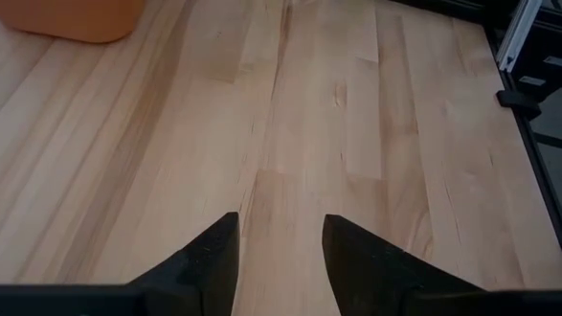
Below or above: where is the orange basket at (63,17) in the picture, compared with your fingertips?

above

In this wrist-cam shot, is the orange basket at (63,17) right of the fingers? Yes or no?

no

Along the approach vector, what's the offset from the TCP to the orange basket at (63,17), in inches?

10.1 in

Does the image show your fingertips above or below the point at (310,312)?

above

